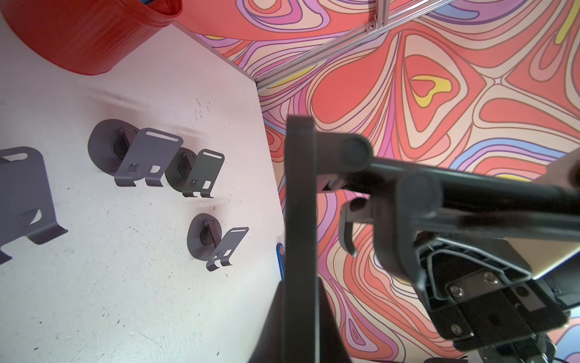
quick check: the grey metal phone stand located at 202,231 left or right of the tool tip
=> left
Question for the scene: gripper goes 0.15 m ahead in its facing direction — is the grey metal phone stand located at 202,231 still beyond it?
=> yes
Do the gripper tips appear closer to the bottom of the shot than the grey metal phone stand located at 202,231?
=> yes
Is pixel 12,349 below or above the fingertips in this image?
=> below
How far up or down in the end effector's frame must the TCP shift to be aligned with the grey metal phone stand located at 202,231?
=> down 0.176 m
